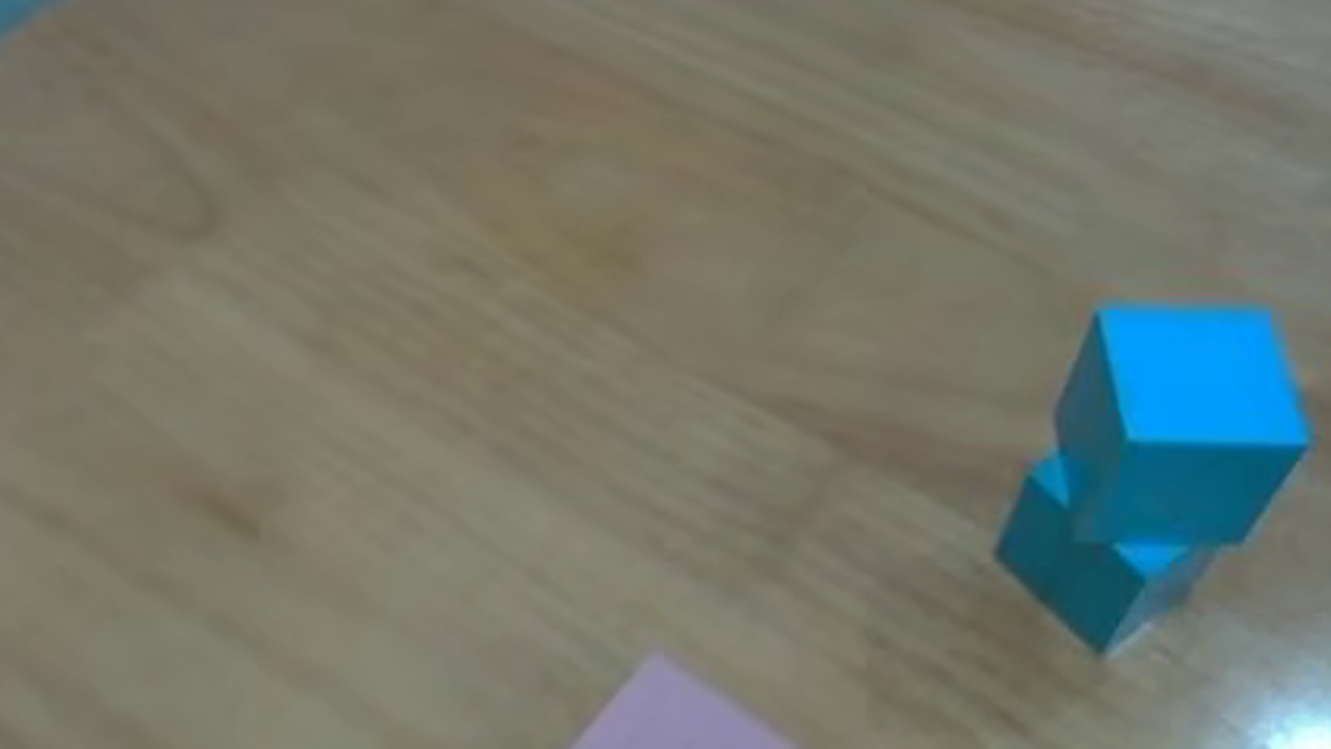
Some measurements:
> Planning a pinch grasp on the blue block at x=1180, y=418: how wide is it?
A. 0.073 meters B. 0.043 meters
B
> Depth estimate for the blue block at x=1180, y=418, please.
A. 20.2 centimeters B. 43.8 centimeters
A
